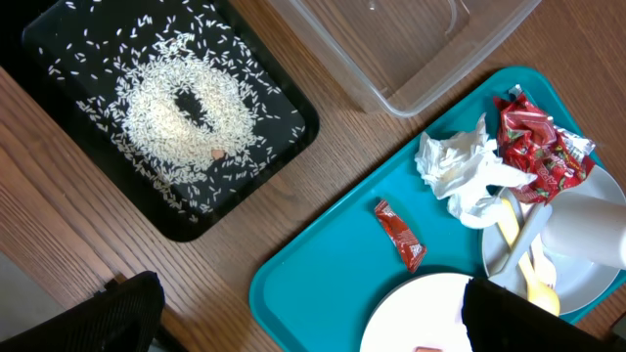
To line up with the black tray at <55, 93>, the gripper must shift left.
The black tray at <55, 93> sits 30.7 centimetres from the camera.
Laterally, the red candy wrapper at <412, 249> lies away from the gripper tips by 10.8 centimetres right.
The off-center distance of the teal tray at <323, 284> from the gripper centerline is 1.1 centimetres right.
The separation between the fingertips and the yellow plastic spoon measures 38.6 centimetres.
Ignoring sideways offset, the teal tray at <323, 284> is ahead of the fingertips along the approach axis by 19.7 centimetres.
From the hand camera's perspective, the black tray at <55, 93> is offset from the gripper centerline by 1.0 centimetres up.
